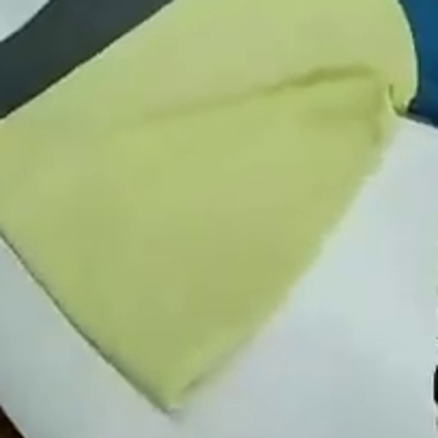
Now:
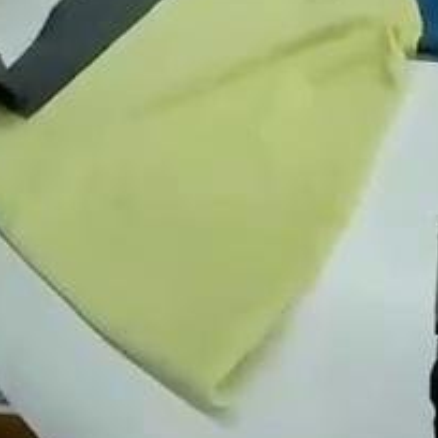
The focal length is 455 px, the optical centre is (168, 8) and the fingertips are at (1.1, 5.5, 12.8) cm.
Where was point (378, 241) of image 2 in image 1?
[349, 275]
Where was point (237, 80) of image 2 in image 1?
[230, 104]
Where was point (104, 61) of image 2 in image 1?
[102, 59]
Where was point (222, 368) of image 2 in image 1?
[184, 376]
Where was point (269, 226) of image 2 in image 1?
[242, 253]
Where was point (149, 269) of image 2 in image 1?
[125, 273]
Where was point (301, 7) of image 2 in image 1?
[303, 41]
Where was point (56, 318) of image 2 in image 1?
[32, 304]
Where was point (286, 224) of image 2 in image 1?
[258, 253]
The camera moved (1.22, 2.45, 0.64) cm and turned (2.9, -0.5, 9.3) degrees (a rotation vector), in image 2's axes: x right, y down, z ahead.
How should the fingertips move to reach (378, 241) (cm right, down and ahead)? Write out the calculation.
In image 1: (349, 275)
Lens distortion: too large to triangulate
Estimated depth ≈ 15.7 cm
Right of the camera ≈ 8.8 cm
Down from the camera ≈ 9.7 cm
Offset = (right, down, depth) − fingertips = (8.8, 9.7, 15.7) − (1.1, 5.5, 12.8) = (7.7, 4.2, 2.9) cm
Between the fingers? no
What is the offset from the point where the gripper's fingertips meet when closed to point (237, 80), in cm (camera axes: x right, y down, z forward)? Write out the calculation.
In image 1: (230, 104)
Lens distortion: small
With the camera's turn undone = (230, 104) rotated by (-2.9, 0.5, -9.3) degrees = (252, 117)
Parallax in y = 117 − 80 = 37 px
Pixels from centre = 117 − 8 = 109 px
Depth = (focal length × move down − pixels from centre × move ahead) / parallax = (455 × 2.45 − 109 × 0.64) / 37 = (1114.75 − 69.76) / 37 = 1044.99 / 37 = 28.2 cm
Right of the camera = (x − centre x) × depth / focal length = (237 − 168) × 28.2 / 455 = 4.3 cm
Down from the camera = (y − centre y) × depth / focal length = (80 − 8) × 28.2 / 455 = 4.5 cm
Offset = (right, down, depth) − fingertips = (4.3, 4.5, 28.2) − (1.1, 5.5, 12.8) = (3.2, -1.0, 15.4) cm
Between the fingers? no
